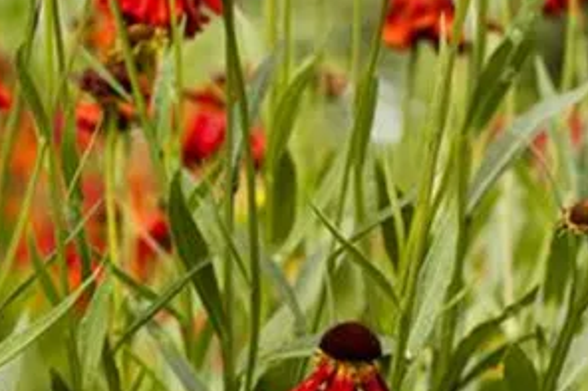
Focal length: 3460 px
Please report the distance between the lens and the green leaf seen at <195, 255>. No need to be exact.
90 centimetres
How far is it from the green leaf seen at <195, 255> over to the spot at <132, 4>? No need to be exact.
12 centimetres
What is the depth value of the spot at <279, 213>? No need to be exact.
103 centimetres
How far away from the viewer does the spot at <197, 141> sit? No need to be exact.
120 centimetres
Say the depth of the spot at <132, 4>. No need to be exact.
100 centimetres
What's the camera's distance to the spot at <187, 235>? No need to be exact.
89 centimetres
